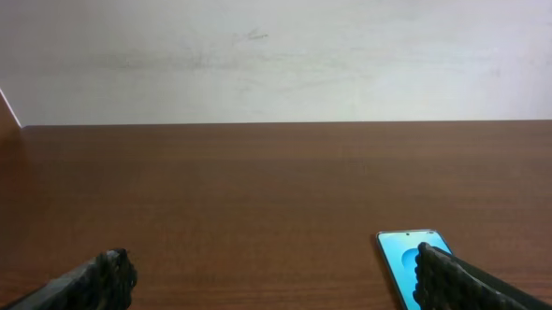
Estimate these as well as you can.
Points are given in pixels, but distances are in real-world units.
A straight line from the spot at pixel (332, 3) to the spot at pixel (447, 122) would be 32.2 cm long.
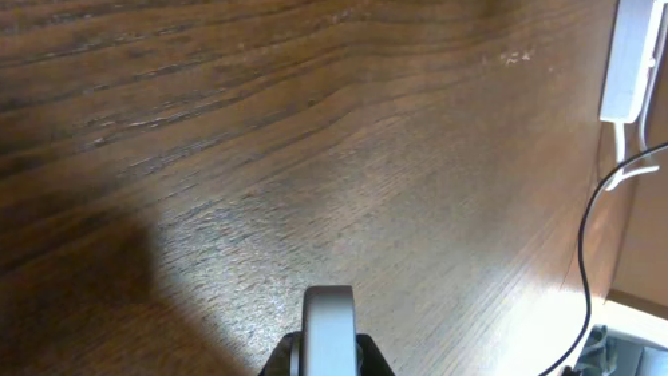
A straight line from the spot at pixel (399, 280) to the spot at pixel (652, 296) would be 87.9 cm long.
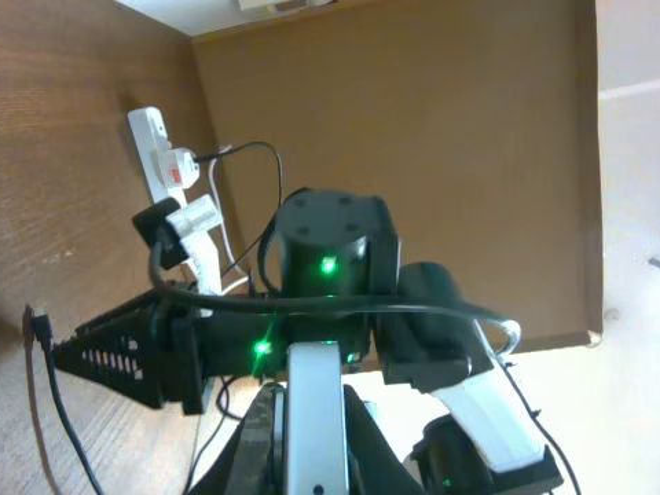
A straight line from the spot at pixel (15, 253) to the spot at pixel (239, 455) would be 32.6 cm long.
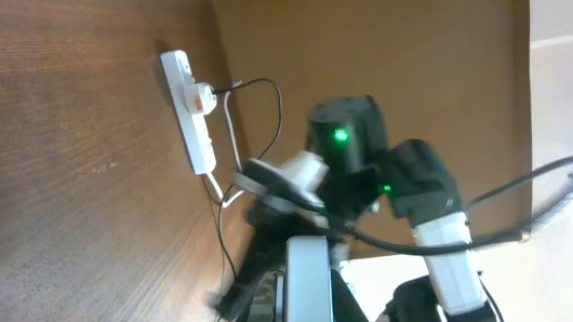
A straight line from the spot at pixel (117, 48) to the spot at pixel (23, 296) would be 29.4 cm long.
